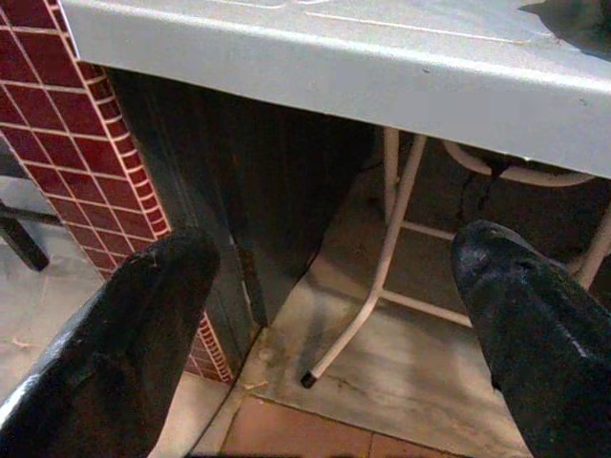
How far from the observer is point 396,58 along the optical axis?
0.19 meters

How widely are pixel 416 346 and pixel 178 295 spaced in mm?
847

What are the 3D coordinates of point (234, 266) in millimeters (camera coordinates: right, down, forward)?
(-132, 67, 692)

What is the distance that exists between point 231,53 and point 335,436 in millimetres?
734

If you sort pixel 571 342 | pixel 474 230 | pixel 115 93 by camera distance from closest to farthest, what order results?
pixel 571 342
pixel 474 230
pixel 115 93

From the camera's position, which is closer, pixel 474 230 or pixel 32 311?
pixel 474 230

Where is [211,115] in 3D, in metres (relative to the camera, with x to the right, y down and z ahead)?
(-0.118, -0.138, 0.472)

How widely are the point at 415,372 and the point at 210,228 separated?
53.9cm

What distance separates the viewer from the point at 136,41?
253mm

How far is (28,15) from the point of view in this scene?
299 millimetres

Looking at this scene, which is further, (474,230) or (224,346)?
(224,346)

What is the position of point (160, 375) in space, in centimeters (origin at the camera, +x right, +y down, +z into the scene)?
(-2.7, 2.7, 7.1)

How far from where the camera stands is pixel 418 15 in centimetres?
22.5

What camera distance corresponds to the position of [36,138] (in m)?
0.40

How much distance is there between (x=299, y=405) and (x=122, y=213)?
53.9cm

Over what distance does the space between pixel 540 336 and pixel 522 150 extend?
155 millimetres

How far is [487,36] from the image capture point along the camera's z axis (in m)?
0.20

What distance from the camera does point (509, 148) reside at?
196 mm

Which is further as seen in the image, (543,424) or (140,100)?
(140,100)

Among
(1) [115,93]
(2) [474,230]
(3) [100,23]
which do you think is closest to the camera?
(2) [474,230]

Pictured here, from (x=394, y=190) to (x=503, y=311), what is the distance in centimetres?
64.0

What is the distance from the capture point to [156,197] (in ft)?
1.42

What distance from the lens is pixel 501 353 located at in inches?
3.04
